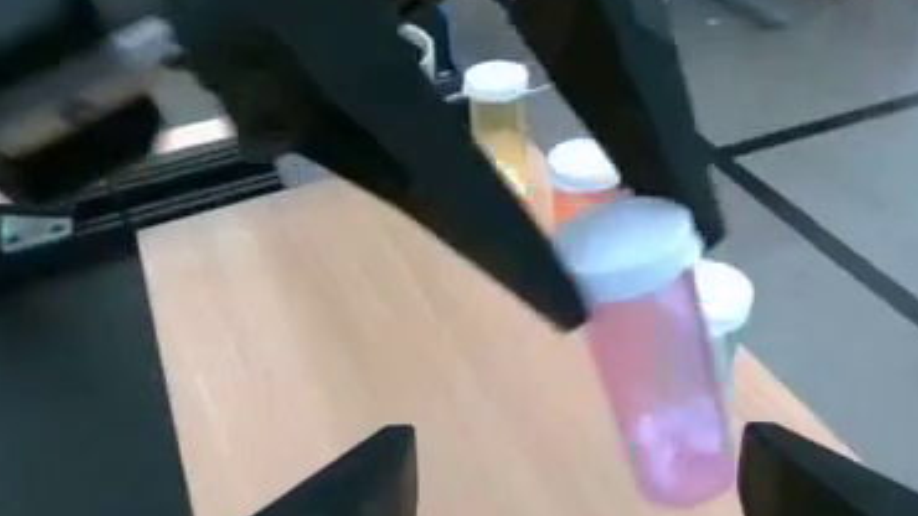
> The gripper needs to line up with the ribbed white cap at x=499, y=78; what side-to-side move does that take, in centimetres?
left 1.1 centimeters
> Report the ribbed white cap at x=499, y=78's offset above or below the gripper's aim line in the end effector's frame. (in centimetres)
up 3.1 centimeters
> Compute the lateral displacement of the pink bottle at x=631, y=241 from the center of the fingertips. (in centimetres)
right 1.3 centimeters
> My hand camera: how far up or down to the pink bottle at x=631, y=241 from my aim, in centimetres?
up 1.7 centimeters
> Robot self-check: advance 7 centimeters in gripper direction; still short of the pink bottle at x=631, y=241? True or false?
false
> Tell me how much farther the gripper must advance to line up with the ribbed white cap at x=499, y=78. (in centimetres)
about 25.5 centimeters
